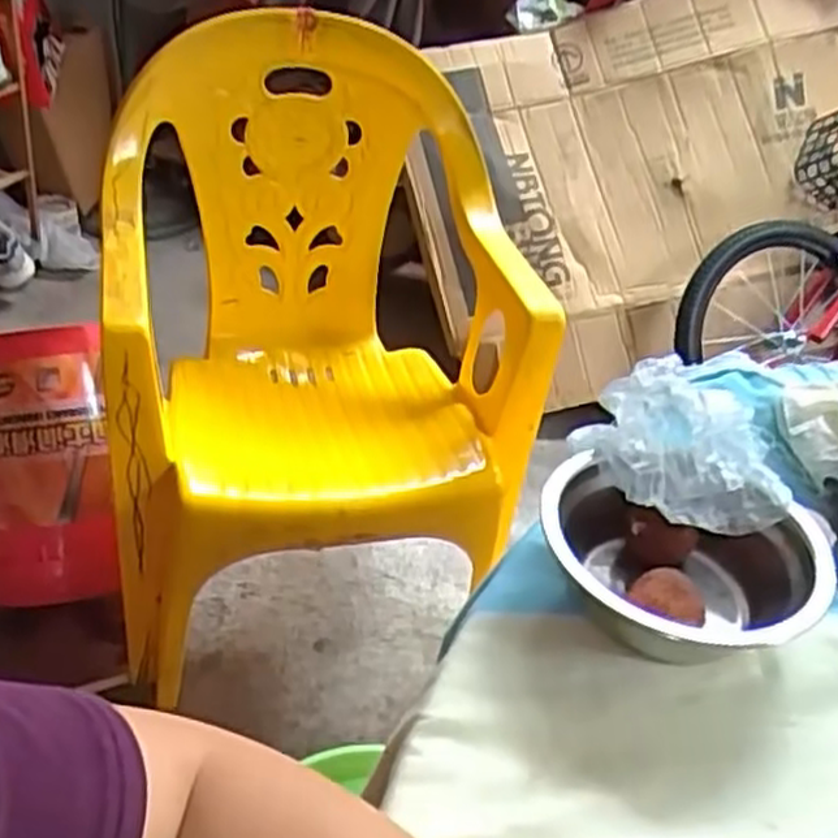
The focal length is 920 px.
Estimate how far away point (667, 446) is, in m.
0.444
